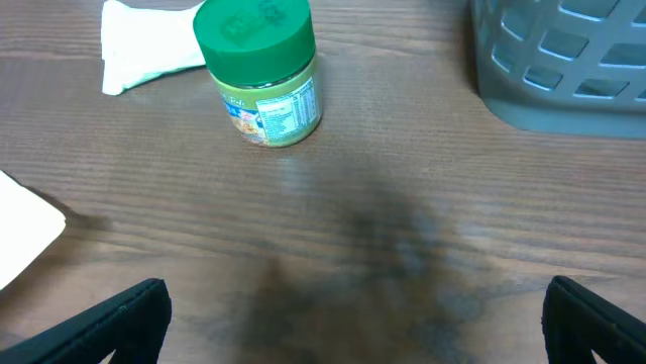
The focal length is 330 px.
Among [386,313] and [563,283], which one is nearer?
[563,283]

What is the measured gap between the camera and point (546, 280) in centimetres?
17.7

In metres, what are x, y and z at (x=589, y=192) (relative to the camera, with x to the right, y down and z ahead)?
(0.165, 0.006, 0.202)

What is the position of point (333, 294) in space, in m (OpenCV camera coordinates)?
(0.005, 0.062, 0.181)

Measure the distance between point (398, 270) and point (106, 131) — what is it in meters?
0.242

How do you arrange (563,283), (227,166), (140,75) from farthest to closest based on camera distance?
(140,75) > (227,166) > (563,283)

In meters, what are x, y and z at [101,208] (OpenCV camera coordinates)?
(-0.151, 0.017, 0.220)

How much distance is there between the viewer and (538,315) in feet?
0.552

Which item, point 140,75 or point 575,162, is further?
point 140,75

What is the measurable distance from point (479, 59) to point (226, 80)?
17.6 cm

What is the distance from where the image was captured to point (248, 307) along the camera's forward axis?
0.593ft

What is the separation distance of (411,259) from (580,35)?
139mm

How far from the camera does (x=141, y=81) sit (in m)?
0.277

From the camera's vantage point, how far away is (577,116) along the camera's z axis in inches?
8.06

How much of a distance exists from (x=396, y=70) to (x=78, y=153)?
10.12 inches

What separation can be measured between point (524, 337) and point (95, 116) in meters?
0.333

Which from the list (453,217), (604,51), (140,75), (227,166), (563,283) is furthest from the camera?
(140,75)

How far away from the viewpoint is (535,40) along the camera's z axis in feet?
0.548

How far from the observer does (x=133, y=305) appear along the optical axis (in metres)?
0.076

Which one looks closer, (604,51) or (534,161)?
(604,51)

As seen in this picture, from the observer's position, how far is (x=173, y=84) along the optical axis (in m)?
0.279

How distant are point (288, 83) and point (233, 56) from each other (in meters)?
0.034

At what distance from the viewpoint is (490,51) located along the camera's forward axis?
203 mm
